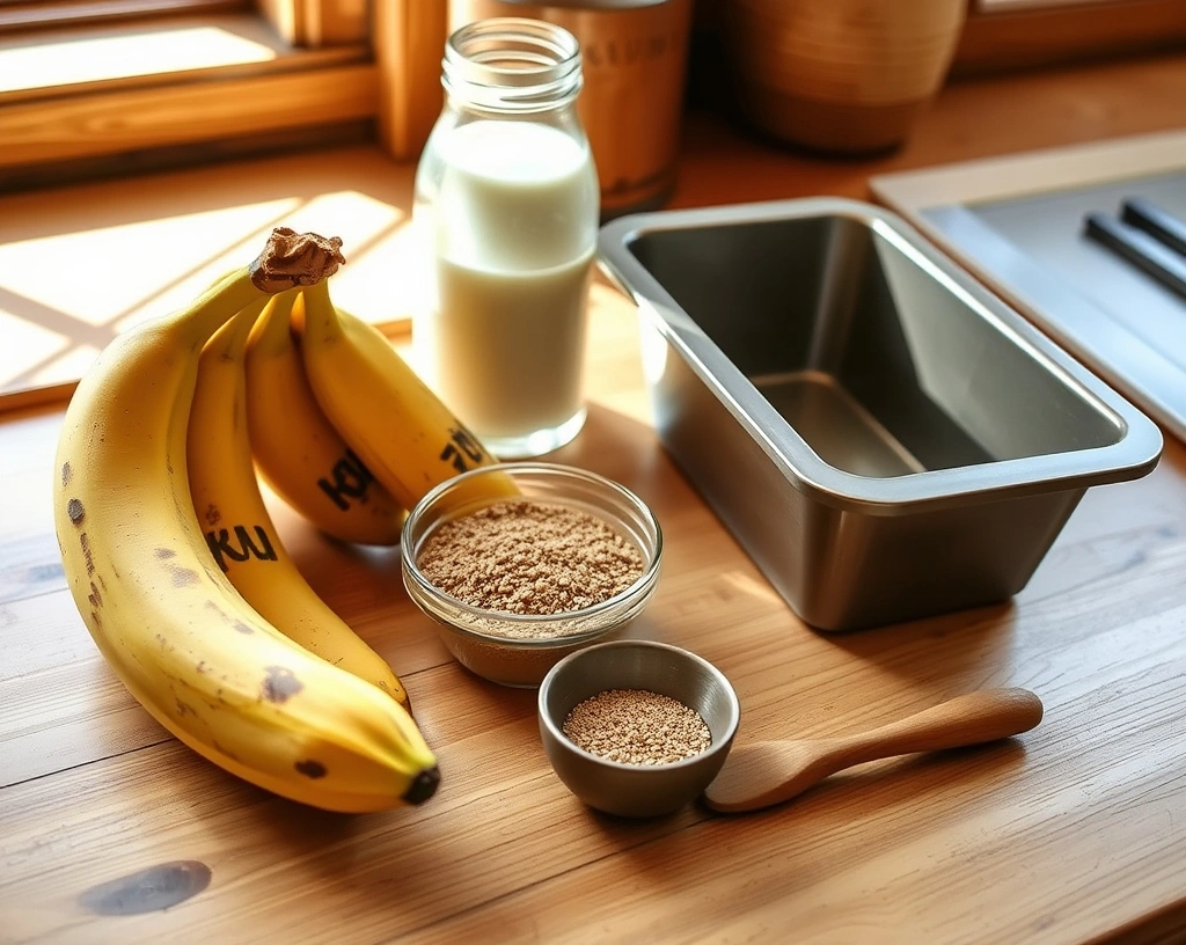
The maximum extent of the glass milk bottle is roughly 17 centimeters.
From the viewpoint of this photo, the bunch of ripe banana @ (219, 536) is 68 centimeters away.
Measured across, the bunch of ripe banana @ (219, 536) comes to 15 centimeters.
